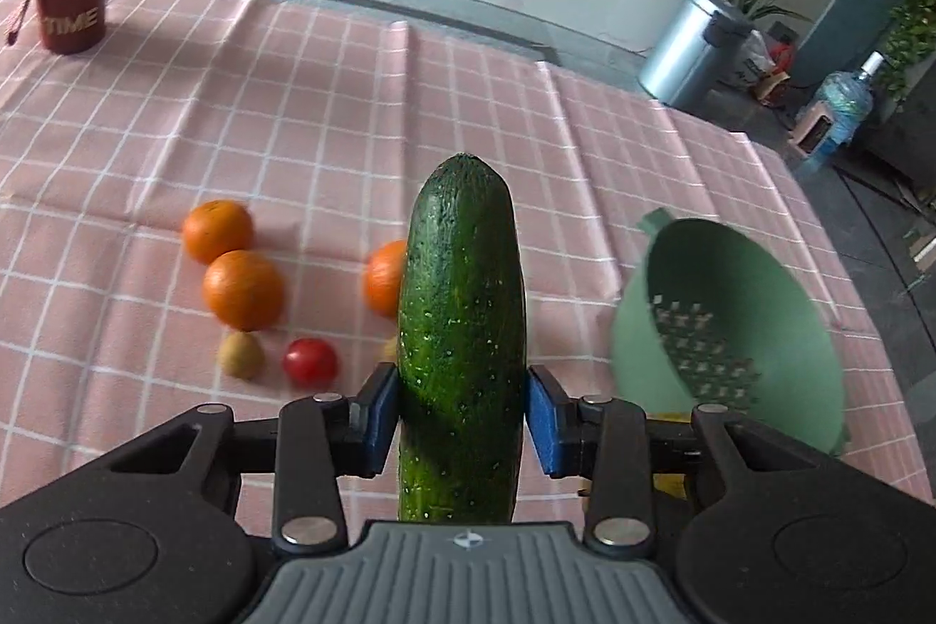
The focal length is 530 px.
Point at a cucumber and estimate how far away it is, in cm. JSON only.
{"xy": [462, 325], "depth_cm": 12.8}
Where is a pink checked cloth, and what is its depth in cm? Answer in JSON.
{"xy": [55, 328], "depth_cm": 23.2}
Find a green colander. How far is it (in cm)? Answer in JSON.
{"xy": [715, 322], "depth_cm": 41.2}
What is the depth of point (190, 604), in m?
0.043
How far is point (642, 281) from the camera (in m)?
0.299
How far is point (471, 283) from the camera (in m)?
0.128
